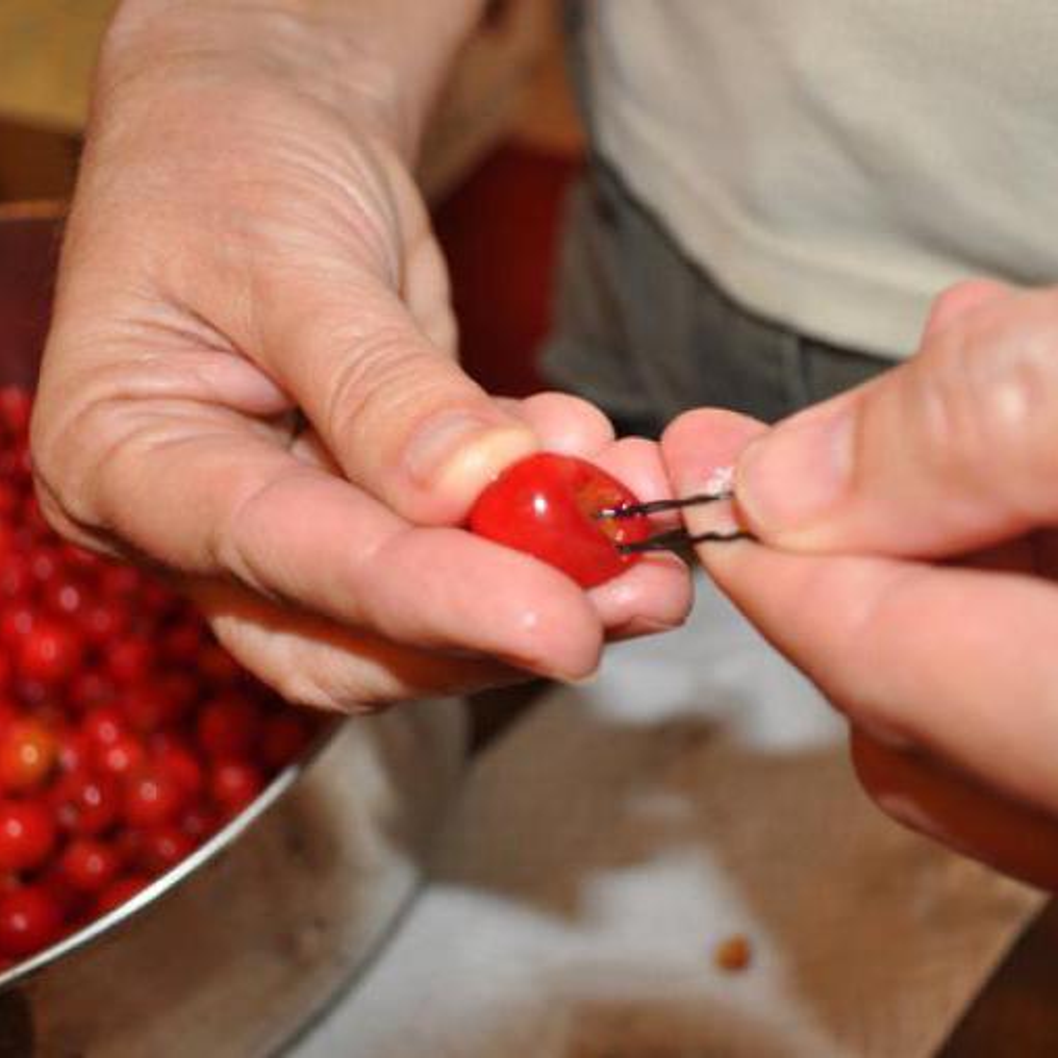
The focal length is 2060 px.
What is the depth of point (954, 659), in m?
0.224
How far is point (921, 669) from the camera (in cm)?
22.7
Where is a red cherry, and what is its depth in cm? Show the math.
Pixel: (561, 515)
Opposite edges: (484, 490), (644, 538)
Apparent span = √((644 − 484)² + (538 − 490)²) = 167 px
Real span ≈ 2.1 cm
Distance from the camera = focal length × real span / apparent span = 2060 × 2.1 / 167 = 25.9 cm
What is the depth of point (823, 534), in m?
0.243
